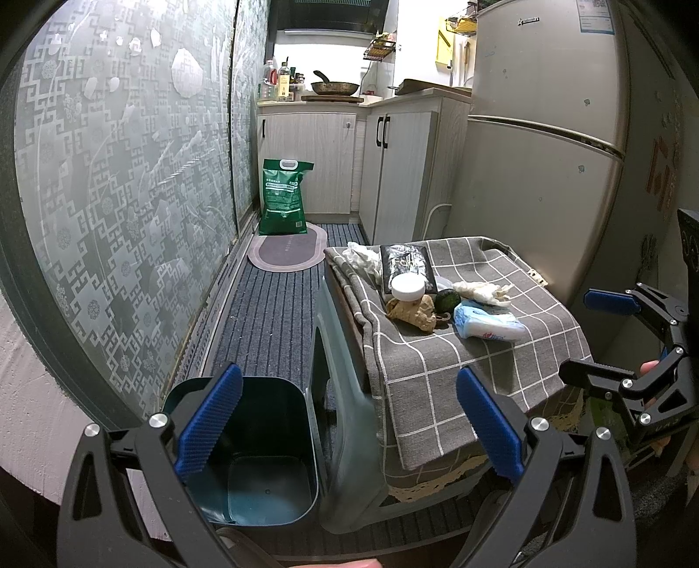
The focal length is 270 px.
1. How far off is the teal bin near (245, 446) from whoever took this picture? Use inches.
Depth: 18.8 in.
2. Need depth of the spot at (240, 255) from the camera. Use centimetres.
109.9 cm, roughly.
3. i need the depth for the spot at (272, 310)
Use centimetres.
Roughly 92.0 cm.
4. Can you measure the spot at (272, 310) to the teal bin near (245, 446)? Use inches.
Around 20.3 in, point to point.
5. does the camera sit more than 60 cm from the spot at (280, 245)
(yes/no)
Yes
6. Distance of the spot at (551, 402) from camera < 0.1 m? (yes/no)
No
